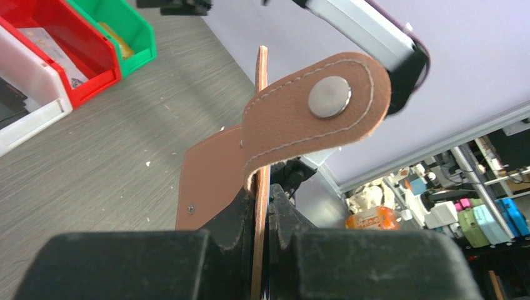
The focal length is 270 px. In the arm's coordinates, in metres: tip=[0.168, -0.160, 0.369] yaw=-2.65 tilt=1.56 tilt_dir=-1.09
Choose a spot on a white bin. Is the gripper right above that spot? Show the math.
White bin: pixel (26, 72)
Where the gripper would land: (81, 290)
Offset right in the picture ≈ -0.183 m
Offset up in the picture ≈ 0.247 m
Picture right, in the arm's axes = (cos(yaw), sin(yaw)) = (cos(-2.65), sin(-2.65)) = (-0.882, -0.472)
Picture up, in the arm's axes = (-sin(yaw), cos(yaw)) = (0.472, -0.882)
Move = offset right * picture right + offset up * picture up = -0.183 * (-0.882, -0.472) + 0.247 * (0.472, -0.882) = (0.278, -0.131) m
Target = tip + move = (0.168, -0.160) + (0.278, -0.131) = (0.446, -0.291) m
Length of the move = sqrt(0.278^2 + (-0.131)^2) = 0.307 m
Lined up (within 0.02 m)? 0.307 >= 0.02, so no
